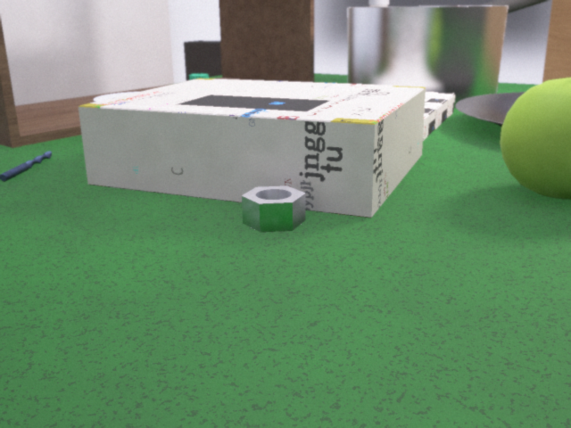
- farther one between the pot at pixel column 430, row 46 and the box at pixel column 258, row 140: pot
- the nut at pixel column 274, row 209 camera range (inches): 13.1
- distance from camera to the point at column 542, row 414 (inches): 7.3
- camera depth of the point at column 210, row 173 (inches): 15.3
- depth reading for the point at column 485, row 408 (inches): 7.4
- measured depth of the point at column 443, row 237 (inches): 12.8
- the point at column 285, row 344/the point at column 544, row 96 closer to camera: point at column 285, row 344
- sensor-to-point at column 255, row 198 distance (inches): 13.4
